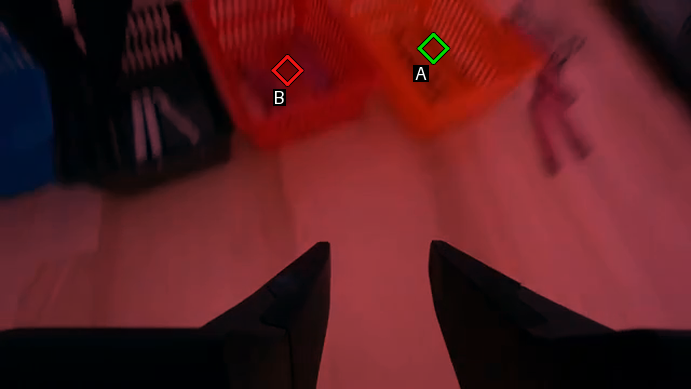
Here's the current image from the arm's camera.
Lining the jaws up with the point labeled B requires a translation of 2.8 inches left and 2.0 inches up.
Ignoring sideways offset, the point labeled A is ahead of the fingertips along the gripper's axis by 11.1 inches.
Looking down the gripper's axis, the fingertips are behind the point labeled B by 9.9 inches.
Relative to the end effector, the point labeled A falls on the right.
